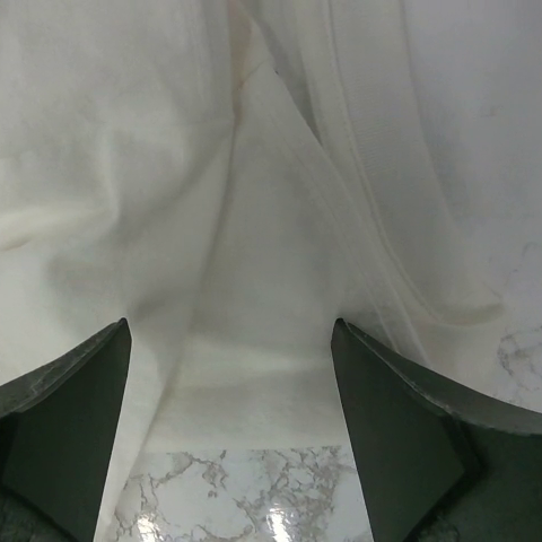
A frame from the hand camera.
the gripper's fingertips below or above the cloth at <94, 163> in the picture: below
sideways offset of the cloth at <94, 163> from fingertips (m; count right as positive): -0.05
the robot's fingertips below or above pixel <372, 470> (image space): above
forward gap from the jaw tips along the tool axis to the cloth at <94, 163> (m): 0.05
